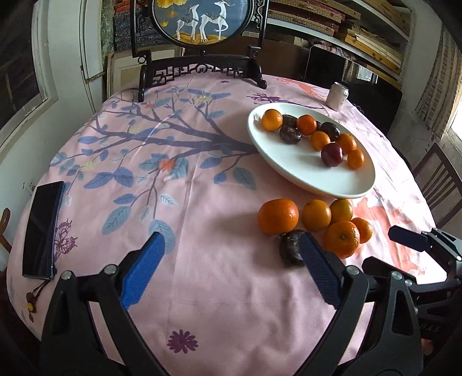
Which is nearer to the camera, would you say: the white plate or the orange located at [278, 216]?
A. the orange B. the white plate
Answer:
A.
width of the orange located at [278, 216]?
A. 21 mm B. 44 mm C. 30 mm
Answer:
B.
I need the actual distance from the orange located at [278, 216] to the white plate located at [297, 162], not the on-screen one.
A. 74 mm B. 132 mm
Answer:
B.
